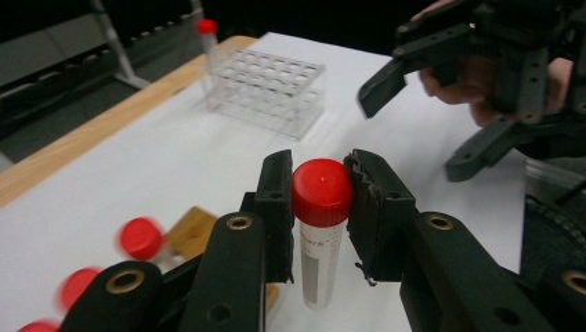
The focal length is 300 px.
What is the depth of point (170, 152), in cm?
39.4
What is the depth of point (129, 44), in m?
2.084
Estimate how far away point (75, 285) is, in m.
0.133
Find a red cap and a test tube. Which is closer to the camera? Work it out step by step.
Red cap: pixel (141, 235), depth ≈ 15.1 cm
Test tube: pixel (319, 186), depth ≈ 8.5 cm
Depths: 8.5 < 15.1
Closer to the camera: test tube
